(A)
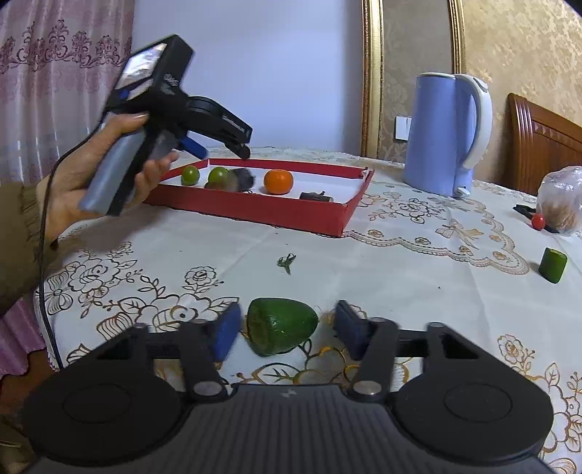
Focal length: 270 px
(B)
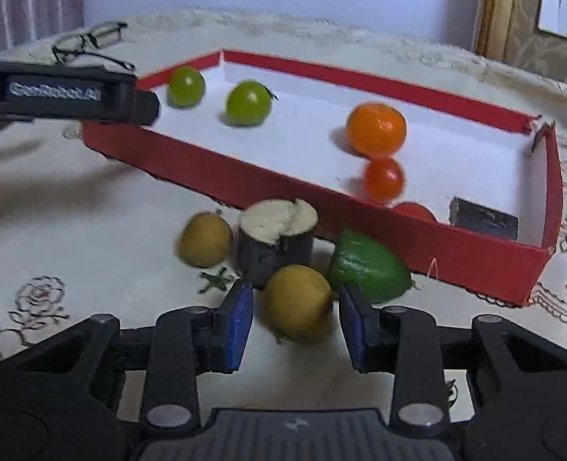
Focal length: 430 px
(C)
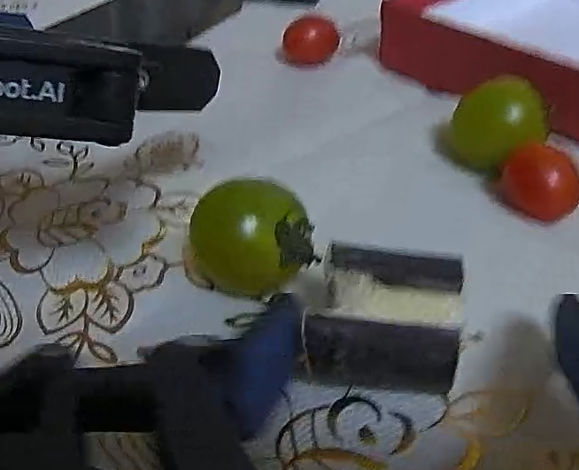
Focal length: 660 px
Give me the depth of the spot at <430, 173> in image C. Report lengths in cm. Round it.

24 centimetres

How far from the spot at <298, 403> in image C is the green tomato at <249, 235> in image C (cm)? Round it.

5 centimetres

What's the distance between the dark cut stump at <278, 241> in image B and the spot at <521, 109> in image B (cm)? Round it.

39 centimetres

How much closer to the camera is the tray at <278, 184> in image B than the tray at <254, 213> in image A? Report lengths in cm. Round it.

9 centimetres

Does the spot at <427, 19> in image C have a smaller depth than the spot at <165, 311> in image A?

no

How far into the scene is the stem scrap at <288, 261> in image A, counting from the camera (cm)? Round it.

23 centimetres

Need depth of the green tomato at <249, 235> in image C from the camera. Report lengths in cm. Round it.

18 centimetres

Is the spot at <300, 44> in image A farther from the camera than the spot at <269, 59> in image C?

yes

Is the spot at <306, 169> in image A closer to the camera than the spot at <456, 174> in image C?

no

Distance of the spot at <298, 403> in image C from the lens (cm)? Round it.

16 centimetres

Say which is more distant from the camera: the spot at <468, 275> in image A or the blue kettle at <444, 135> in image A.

the blue kettle at <444, 135> in image A

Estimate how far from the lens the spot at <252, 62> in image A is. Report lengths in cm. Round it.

100 centimetres

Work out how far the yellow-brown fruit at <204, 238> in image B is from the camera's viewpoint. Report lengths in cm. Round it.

19 centimetres

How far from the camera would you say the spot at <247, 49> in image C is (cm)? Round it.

34 centimetres

